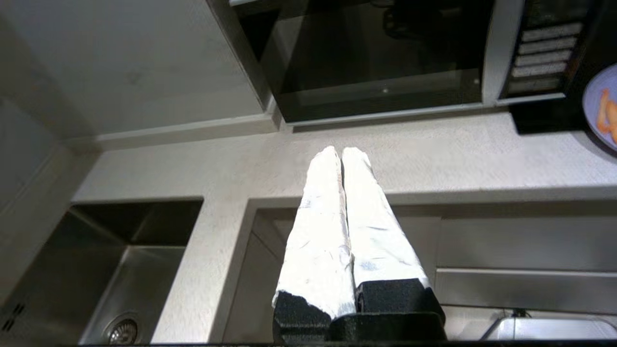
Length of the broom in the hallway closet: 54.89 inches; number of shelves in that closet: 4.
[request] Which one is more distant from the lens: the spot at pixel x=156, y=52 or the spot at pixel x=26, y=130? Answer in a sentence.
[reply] Of the two, the spot at pixel x=156, y=52 and the spot at pixel x=26, y=130, the farther is the spot at pixel x=26, y=130.
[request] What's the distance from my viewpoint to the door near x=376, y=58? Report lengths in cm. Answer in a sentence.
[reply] Measured from the camera, the door near x=376, y=58 is 49.1 cm away.
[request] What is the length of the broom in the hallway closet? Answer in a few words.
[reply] 54.89 inches
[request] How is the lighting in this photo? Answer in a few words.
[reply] Rather dim indoor lighting
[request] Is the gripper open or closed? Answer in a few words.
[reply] Closed, or very nearly closed
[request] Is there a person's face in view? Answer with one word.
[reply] No
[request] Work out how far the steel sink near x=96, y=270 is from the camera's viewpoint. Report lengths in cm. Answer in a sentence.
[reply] The distance between the lens and the steel sink near x=96, y=270 is 85.3 cm.
